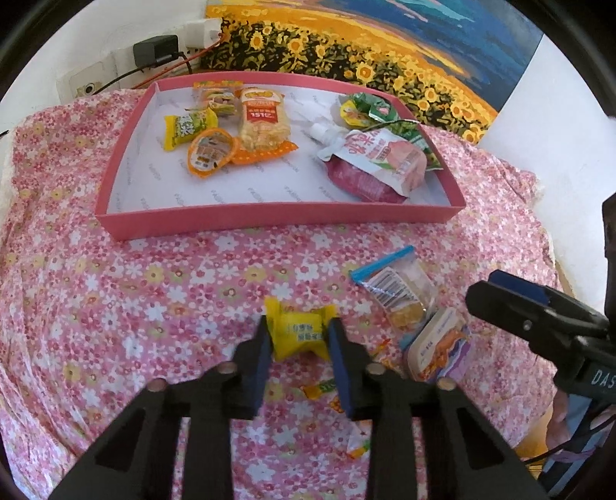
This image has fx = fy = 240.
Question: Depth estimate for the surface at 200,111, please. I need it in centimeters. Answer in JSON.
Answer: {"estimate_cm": 15.1}

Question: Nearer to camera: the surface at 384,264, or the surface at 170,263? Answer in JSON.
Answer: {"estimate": "surface at 170,263"}

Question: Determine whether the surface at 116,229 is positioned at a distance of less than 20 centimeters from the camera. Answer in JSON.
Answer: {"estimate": true}

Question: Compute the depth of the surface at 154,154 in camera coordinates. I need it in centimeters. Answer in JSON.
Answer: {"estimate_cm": 15.3}

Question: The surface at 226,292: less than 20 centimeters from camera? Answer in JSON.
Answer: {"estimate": true}

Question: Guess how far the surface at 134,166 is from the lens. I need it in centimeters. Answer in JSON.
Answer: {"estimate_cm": 14.5}

